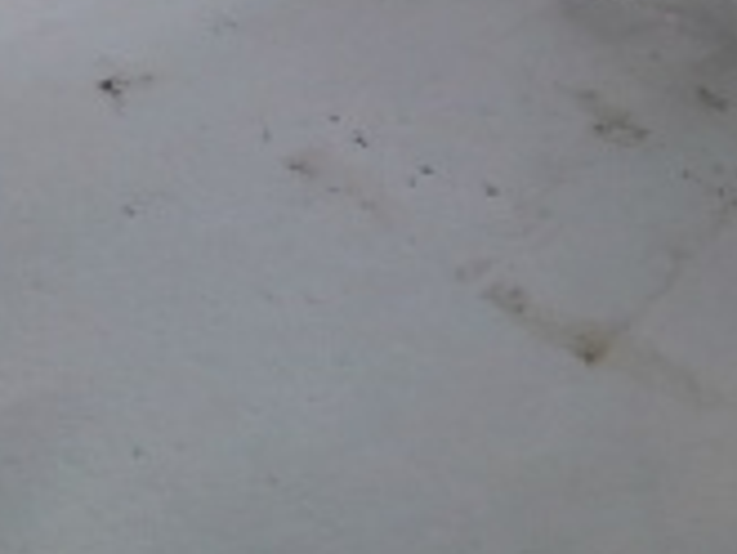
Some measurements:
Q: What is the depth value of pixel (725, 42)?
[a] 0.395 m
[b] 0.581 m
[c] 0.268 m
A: c
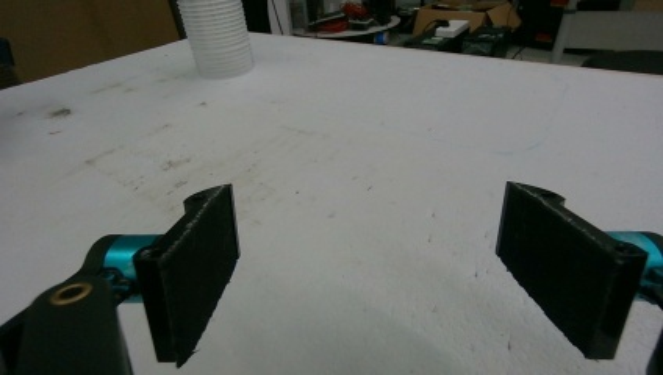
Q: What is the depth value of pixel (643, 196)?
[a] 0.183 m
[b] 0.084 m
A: a
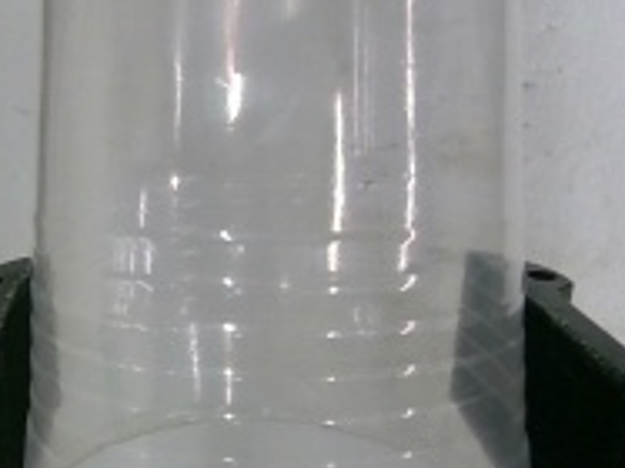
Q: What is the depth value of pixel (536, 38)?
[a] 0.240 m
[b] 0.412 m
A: a
